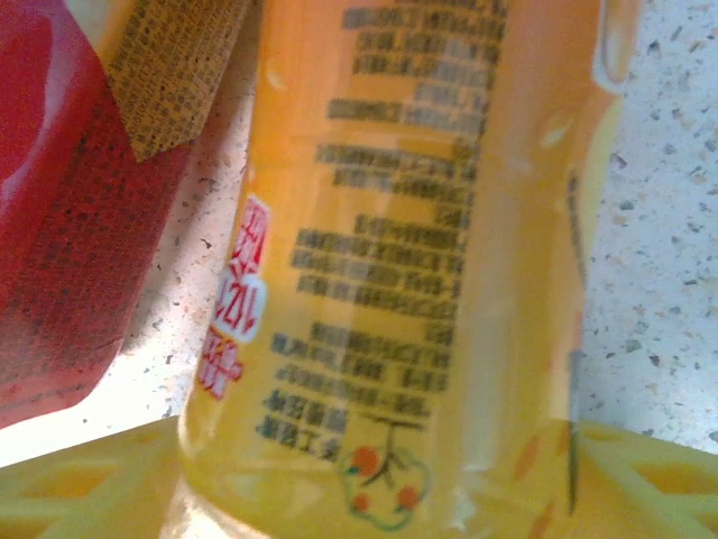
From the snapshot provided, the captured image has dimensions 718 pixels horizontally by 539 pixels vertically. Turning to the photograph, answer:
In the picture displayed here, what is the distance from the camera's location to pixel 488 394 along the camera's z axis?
0.185 feet

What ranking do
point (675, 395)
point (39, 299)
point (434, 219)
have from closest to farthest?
point (434, 219) < point (39, 299) < point (675, 395)

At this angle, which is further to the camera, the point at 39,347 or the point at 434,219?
the point at 39,347

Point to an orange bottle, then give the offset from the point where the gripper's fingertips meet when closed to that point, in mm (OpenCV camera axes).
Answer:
(426, 225), offset (7, -41, -39)

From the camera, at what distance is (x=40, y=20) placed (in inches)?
2.39

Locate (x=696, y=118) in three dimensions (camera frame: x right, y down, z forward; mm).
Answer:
(75, -35, 97)

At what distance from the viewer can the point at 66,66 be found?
0.210ft

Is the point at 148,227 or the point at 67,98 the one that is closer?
the point at 67,98

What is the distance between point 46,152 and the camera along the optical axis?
6.6 cm

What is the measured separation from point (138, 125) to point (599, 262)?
3.96 inches

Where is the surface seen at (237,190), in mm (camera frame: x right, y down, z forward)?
(-32, -22, 113)

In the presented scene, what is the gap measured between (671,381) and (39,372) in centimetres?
13.2

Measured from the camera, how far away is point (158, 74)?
8.0 cm

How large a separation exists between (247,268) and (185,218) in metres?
0.064

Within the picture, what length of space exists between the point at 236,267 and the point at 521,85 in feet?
0.149

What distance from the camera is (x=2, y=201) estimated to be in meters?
0.063

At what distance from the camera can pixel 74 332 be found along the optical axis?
0.089 metres

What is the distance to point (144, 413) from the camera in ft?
0.381
